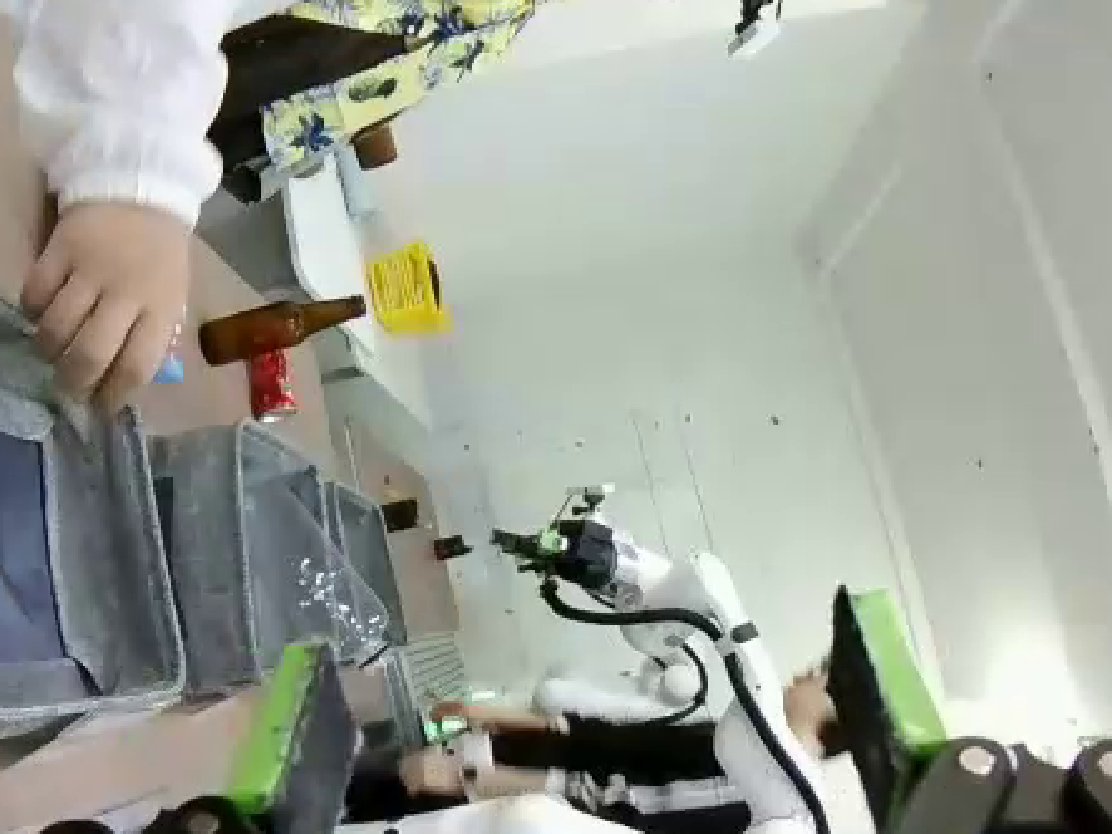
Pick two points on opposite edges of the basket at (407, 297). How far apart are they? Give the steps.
Physical size: about 26.5 cm
Edge pixels: (395, 252), (416, 332)
Size in the image = sqrt((416 - 395)^2 + (332 - 252)^2) = 83 px
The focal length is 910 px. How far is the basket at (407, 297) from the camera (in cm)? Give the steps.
Depth = focal length * physical size / size in the image = 910 * 26.5 / 83 = 290.5 cm
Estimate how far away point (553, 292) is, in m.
3.829
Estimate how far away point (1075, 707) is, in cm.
228.4
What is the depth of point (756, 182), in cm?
329.4
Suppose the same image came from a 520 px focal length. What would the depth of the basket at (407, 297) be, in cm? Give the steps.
Depth = focal length * physical size / size in the image = 520 * 26.5 / 83 = 166.0 cm
